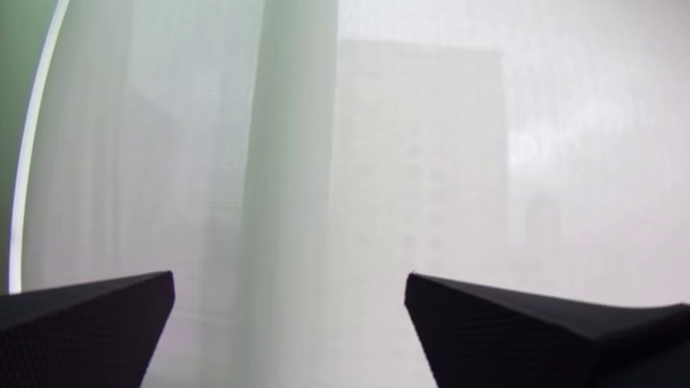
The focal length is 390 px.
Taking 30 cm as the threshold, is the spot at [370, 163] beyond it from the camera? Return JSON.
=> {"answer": true}
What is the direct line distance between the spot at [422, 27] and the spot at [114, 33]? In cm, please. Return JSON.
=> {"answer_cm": 58.4}
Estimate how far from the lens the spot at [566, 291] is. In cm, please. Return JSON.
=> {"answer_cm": 57.9}
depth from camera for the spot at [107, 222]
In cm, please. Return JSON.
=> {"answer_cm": 59.4}
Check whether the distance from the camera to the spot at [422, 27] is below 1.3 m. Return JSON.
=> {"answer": true}
